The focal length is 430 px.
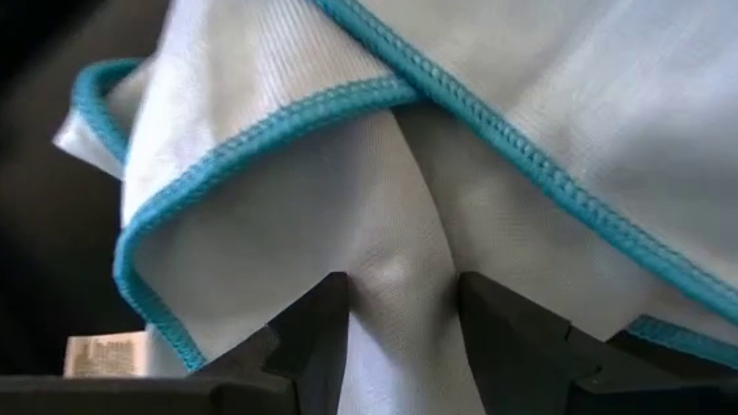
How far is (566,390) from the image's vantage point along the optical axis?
0.059 metres

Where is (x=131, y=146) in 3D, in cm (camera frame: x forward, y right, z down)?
(10.9, -6.1, -1.6)

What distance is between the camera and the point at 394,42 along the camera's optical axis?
0.312 feet

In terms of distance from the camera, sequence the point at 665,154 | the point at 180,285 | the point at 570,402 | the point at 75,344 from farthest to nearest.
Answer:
1. the point at 75,344
2. the point at 180,285
3. the point at 665,154
4. the point at 570,402

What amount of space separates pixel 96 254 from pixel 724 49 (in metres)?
0.178

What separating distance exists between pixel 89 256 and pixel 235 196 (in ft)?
0.217

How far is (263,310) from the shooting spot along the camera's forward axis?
120 millimetres

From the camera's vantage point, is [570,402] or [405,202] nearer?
[570,402]

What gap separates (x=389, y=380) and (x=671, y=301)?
71mm

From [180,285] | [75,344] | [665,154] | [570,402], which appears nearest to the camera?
[570,402]

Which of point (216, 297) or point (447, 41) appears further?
point (216, 297)

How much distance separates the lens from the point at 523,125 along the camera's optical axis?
0.320 ft

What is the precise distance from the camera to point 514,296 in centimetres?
8.9

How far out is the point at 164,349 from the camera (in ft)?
0.424

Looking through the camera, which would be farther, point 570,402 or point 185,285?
point 185,285

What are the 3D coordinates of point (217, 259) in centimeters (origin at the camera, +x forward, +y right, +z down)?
(11.7, -4.2, 1.4)

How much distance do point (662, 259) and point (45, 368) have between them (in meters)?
0.193

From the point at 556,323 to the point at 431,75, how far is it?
2.26 inches

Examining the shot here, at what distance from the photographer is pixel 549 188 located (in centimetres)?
9.6

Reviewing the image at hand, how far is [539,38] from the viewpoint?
9.8cm

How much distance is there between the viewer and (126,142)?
11.4cm

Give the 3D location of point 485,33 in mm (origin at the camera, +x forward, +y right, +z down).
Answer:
(99, 27, -40)
